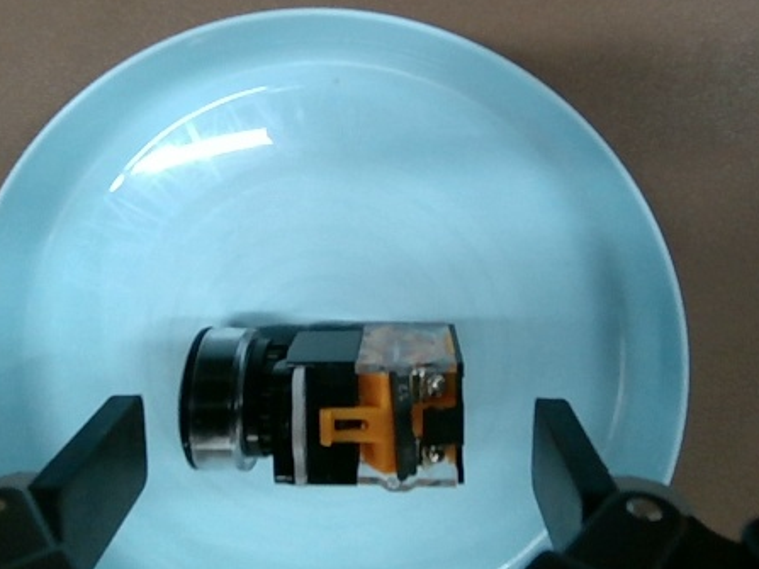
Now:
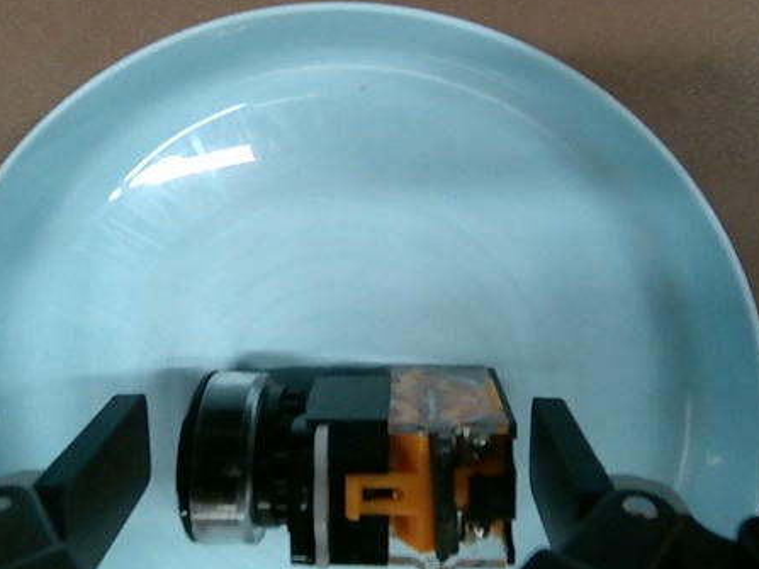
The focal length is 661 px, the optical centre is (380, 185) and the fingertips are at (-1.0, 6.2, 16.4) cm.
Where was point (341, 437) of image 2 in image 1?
[315, 377]
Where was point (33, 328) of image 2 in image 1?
[53, 297]
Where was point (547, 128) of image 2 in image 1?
[499, 116]
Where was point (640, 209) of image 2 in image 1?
[579, 186]
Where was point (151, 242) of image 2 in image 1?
[154, 218]
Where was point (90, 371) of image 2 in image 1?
[103, 332]
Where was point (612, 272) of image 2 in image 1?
[555, 239]
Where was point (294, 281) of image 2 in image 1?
[279, 250]
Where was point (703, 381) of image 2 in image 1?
[634, 334]
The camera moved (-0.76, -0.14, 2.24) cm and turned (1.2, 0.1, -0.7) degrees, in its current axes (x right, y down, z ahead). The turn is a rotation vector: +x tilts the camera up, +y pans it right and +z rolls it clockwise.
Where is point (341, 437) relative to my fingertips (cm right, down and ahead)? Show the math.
In image 1: (315, 377)
Lens distortion: small
Corrected for the turn = (315, 377) rotated by (-1.2, -0.1, 0.7) degrees = (311, 391)
Shift in y = 391 - 437 = -46 px
Pixels from centre = 391 - 185 = 206 px
Depth = (focal length * move down - pixels from centre * move ahead) / shift = (661 * (-0.14) - 206 * 2.24) / (-46) = (-92.54 - 461.44) / (-46) = -553.98 / (-46) = 12.0 cm
Right of the camera = (x - centre x) * depth / focal length = (341 - 380) * 12.0 / 661 = -0.7 cm
Down from the camera = (y - centre y) * depth / focal length = (437 - 185) * 12.0 / 661 = 4.6 cm
From the fingertips = (right, down, depth) - fingertips = (-0.7, 4.6, 12.0) - (-1.0, 6.2, 16.4) = (0.3, -1.6, -4.4) cm
Between the fingers? no
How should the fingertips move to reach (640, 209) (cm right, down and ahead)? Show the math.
In image 1: (579, 186)
Lens distortion: small
Corrected for the turn = (579, 186) rotated by (-1.2, -0.1, 0.7) degrees = (578, 202)
Shift in x = 578 - 640 = -62 px
Pixels from centre = 578 - 380 = 198 px
Depth = (focal length * move right - pixels from centre * move ahead) / shift = (661 * (-0.76) - 198 * 2.24) / (-62) = (-502.36 - 443.52) / (-62) = -945.88 / (-62) = 15.3 cm
Right of the camera = (x - centre x) * depth / focal length = (640 - 380) * 15.3 / 661 = 6.0 cm
Down from the camera = (y - centre y) * depth / focal length = (209 - 185) * 15.3 / 661 = 0.6 cm
From the fingertips = (right, down, depth) - fingertips = (6.0, 0.6, 15.3) - (-1.0, 6.2, 16.4) = (7.0, -5.6, -1.1) cm
Between the fingers? no
